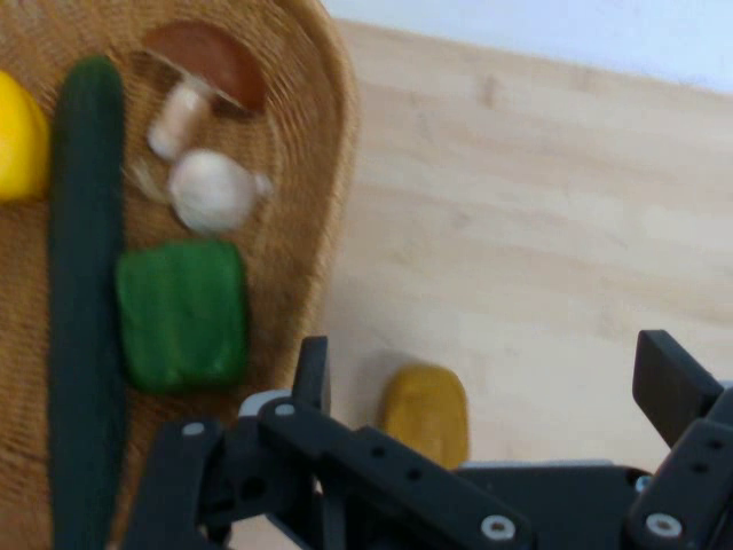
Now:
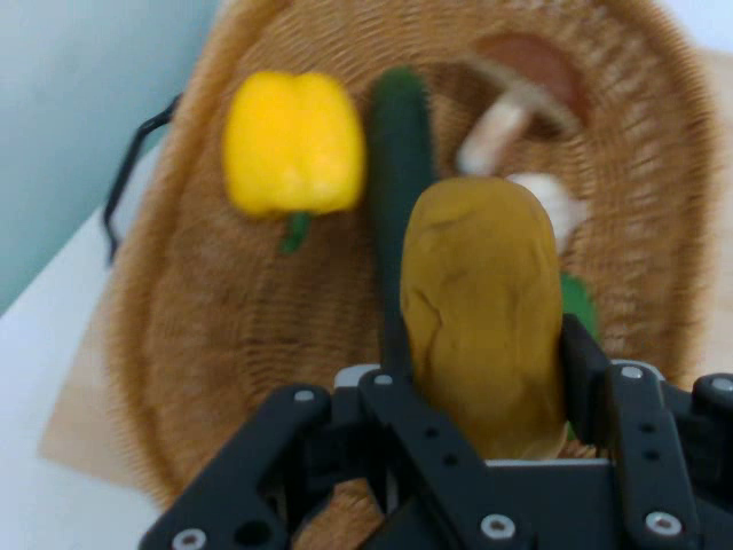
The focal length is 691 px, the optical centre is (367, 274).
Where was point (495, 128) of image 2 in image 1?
[176, 114]
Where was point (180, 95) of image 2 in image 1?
out of view
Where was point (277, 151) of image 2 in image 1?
out of view
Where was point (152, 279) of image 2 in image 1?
out of view
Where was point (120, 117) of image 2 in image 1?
out of view
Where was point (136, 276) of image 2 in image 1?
out of view
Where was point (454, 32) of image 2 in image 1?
[152, 23]
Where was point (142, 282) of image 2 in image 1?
out of view
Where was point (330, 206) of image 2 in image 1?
[9, 191]
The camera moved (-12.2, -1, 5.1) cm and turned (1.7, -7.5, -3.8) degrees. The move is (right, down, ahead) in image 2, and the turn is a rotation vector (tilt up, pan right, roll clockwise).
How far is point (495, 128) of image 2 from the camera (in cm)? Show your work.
Match in image 1: (176, 114)
Lens distortion: small
Corrected for the turn = (176, 114) rotated by (-1.7, 7.5, 3.8) degrees = (281, 130)
Parallax in x = 281 − 495 = -214 px
Pixels from centre = 281 − 367 = -86 px
Depth = (focal length × move right − pixels from centre × move ahead) ÷ parallax = (691 × (-12.2) − (-86) × 5.1) ÷ (-214) = (-8430.2 − (-438.6)) ÷ (-214) = -7991.6 ÷ (-214) = 37.3 cm
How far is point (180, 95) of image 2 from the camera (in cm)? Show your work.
Match in image 1: out of view, so can't triangulate
Depth by eye ≈ 47.0 cm
